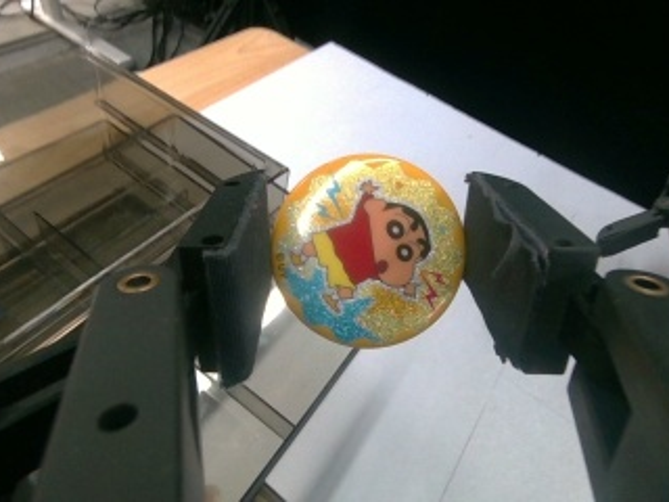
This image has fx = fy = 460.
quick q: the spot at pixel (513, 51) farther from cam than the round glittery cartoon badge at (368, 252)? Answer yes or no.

Yes.

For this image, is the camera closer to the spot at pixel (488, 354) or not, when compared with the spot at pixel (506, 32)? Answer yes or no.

Yes.

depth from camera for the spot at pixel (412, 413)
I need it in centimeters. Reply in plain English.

It's about 24.8 cm away.

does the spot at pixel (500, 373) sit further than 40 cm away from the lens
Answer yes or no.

No.

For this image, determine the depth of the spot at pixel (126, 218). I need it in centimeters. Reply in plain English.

About 28.7 cm from the camera.

